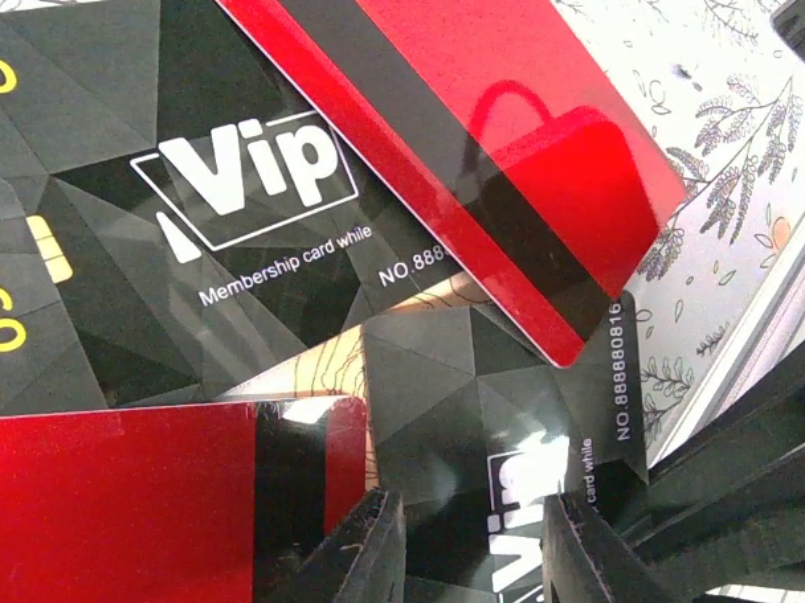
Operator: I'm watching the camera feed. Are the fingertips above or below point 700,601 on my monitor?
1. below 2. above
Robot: 2
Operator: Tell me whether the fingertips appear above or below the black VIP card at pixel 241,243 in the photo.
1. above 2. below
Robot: 2
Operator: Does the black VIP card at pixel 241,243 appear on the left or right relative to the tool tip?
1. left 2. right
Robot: 1
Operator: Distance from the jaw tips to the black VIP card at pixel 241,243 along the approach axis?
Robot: 0.8 cm
